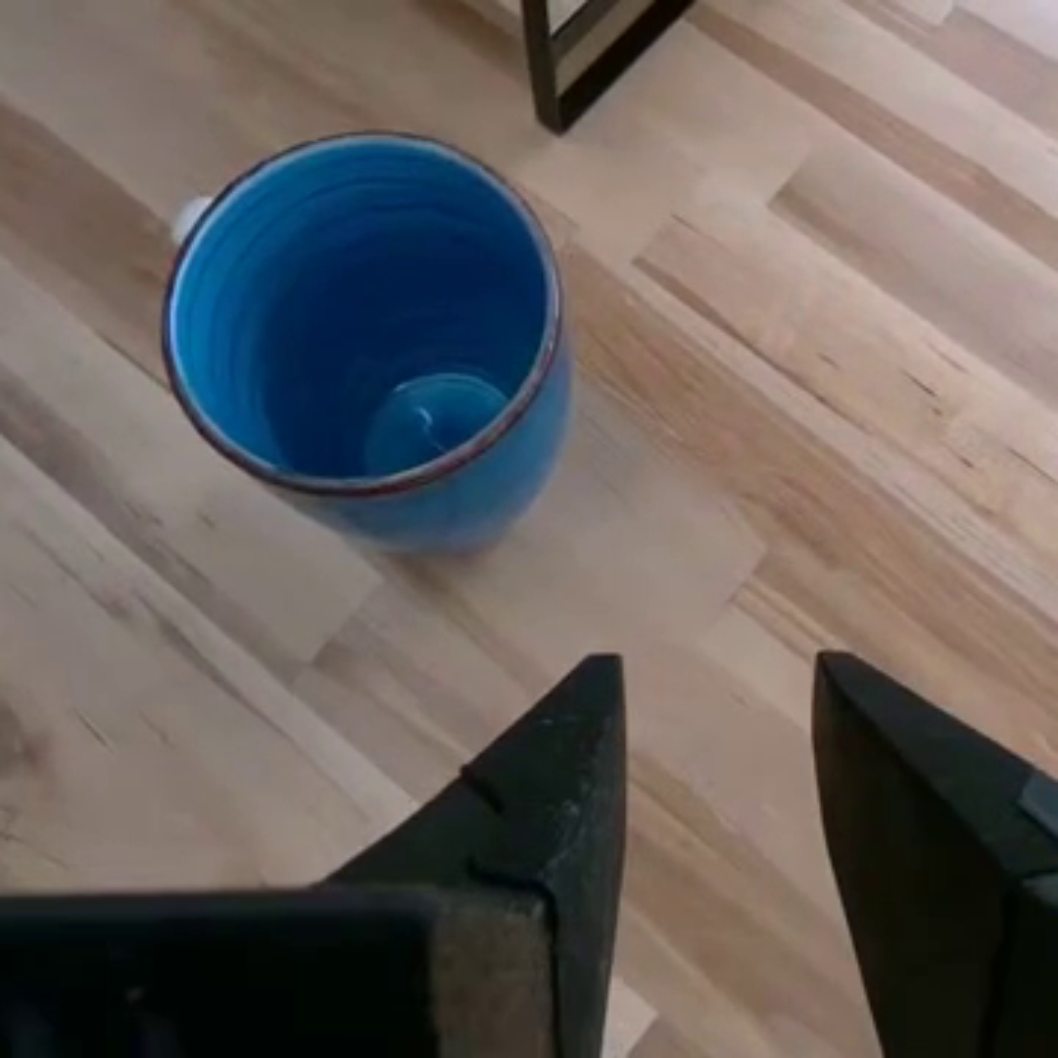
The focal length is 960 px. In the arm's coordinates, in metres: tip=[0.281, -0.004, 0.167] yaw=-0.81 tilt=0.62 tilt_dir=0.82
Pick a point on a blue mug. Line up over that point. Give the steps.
Blue mug: at (365, 336)
Going straight down, the gripper lands at: (702, 754)
Offset right in the picture ~ -0.096 m
Offset up in the picture ~ 0.115 m
Picture right, in the arm's axes = (cos(yaw), sin(yaw)) = (cos(-0.81), sin(-0.81)) = (0.689, -0.724)
Picture up, in the arm's axes = (-sin(yaw), cos(yaw)) = (0.724, 0.689)
Move = offset right * picture right + offset up * picture up = -0.096 * (0.689, -0.724) + 0.115 * (0.724, 0.689) = (0.017, 0.149) m
Target = tip + move = (0.281, -0.004) + (0.017, 0.149) = (0.298, 0.145) m
Distance to move = sqrt(0.017**2 + 0.149**2) = 0.150 m
Already lined up (within 0.02 m)? 0.150 >= 0.02, so no
